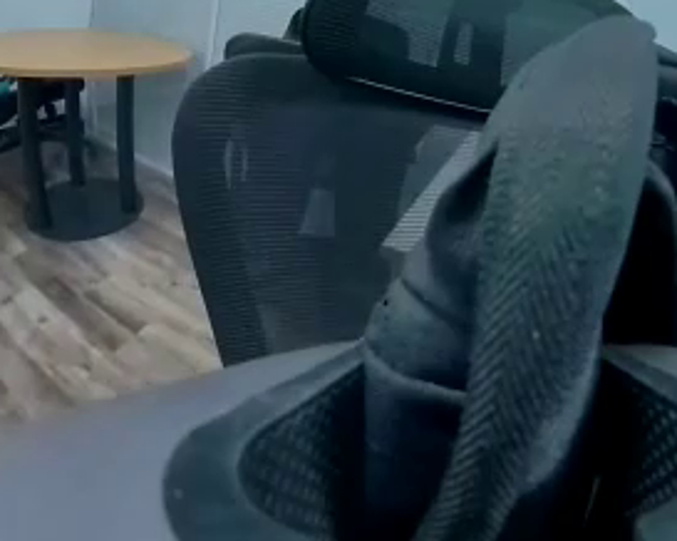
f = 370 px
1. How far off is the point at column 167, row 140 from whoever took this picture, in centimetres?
193.2
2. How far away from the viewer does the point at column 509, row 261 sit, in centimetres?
7.2
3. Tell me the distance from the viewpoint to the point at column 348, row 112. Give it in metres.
0.290
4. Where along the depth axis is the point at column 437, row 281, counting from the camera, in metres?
0.096
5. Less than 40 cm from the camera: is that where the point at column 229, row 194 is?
yes
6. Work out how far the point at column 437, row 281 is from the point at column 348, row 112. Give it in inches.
9.2
